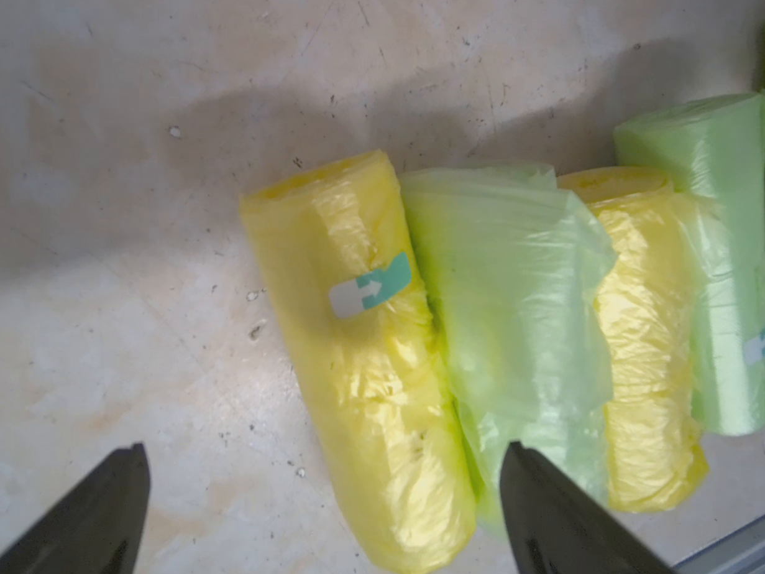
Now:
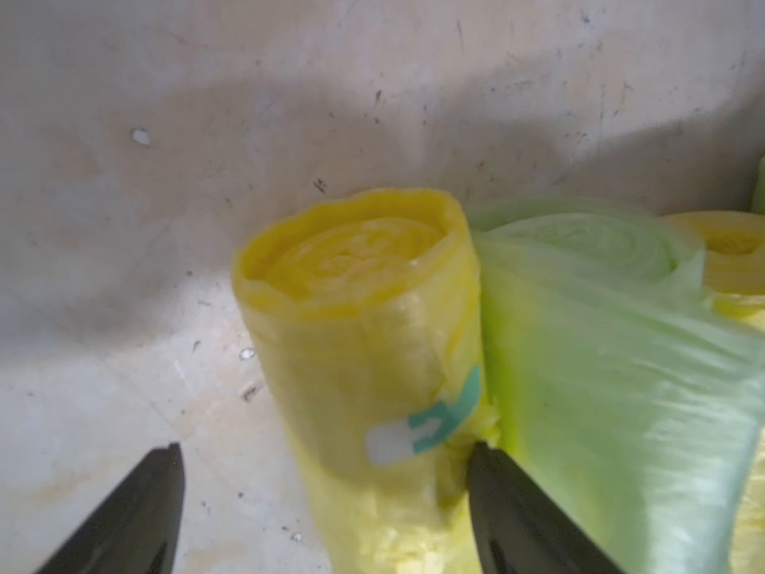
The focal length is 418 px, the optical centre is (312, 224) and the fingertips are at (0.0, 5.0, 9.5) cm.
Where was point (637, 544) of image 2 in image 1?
[518, 340]
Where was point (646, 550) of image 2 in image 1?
[524, 343]
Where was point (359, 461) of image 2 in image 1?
[327, 316]
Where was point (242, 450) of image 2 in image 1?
[251, 383]
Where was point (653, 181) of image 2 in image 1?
[541, 153]
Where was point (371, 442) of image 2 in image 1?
[333, 299]
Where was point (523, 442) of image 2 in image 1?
[445, 304]
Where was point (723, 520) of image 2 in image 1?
[571, 323]
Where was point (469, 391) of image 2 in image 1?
[399, 266]
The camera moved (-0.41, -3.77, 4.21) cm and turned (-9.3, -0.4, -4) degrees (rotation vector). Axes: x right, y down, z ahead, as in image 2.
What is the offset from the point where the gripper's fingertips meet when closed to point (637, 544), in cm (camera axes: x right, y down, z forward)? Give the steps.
In image 1: (518, 340)
Lens distortion: small
Corrected for the turn = (518, 340) rotated by (9.3, 0.4, 4) degrees = (509, 283)
Parallax in y = 283 - 544 = -261 px
Pixels from centre = 283 - 224 = 59 px
Depth = (focal length × move down - pixels from centre × move ahead) / parallax = (418 × (-3.77) - 59 × 4.21) / (-261) = (-1575.86 - 248.39) / (-261) = -1824.25 / (-261) = 7.0 cm
Right of the camera ≈ 5.5 cm
Down from the camera ≈ 5.0 cm
From the fingertips = (right, down, depth) - fingertips = (5.5, 5.0, 7.0) - (0.0, 5.0, 9.5) = (5.5, 0.0, -2.5) cm
Would closing now pinch that exact spot? no
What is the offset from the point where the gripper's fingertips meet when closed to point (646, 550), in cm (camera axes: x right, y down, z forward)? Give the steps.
In image 1: (524, 343)
Lens distortion: small
Corrected for the turn = (524, 343) rotated by (9.3, 0.4, 4) degrees = (514, 287)
Parallax in y = 287 - 550 = -263 px
Pixels from centre = 287 - 224 = 63 px
Depth = (focal length × move down - pixels from centre × move ahead) / parallax = (418 × (-3.77) - 63 × 4.21) / (-263) = (-1575.86 - 265.23) / (-263) = -1841.09 / (-263) = 7.0 cm
Right of the camera ≈ 5.6 cm
Down from the camera ≈ 5.1 cm
From the fingertips = (right, down, depth) - fingertips = (5.6, 5.1, 7.0) - (0.0, 5.0, 9.5) = (5.6, 0.1, -2.5) cm
Would closing now pinch that exact spot? no
